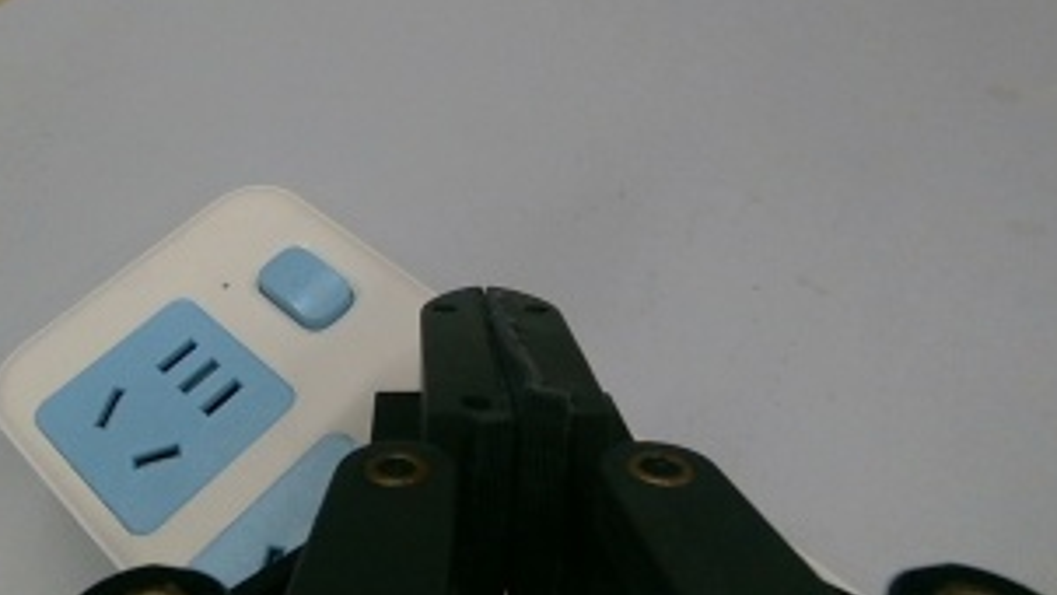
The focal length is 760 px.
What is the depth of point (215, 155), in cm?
20.0
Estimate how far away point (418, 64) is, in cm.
21.2
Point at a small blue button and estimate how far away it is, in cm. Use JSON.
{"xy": [302, 285], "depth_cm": 13.9}
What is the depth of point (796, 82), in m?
0.20
